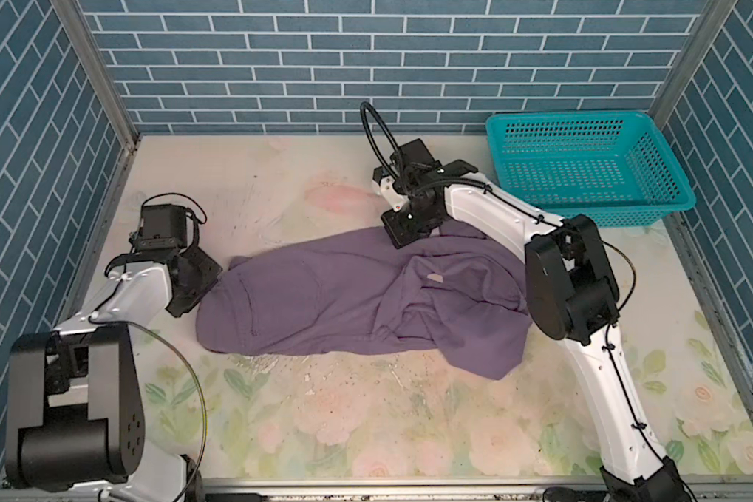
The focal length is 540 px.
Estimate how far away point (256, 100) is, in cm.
120.0
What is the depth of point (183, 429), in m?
0.838
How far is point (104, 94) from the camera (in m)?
1.156
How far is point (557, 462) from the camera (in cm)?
80.9
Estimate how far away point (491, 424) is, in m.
0.846
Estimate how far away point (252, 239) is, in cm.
106.2
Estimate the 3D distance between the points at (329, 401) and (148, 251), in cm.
37.1
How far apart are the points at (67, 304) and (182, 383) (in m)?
0.314
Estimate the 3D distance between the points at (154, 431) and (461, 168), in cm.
61.6
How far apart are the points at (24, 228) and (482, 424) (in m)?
0.797
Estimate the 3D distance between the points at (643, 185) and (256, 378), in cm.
84.7
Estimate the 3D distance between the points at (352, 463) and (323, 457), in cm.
4.5
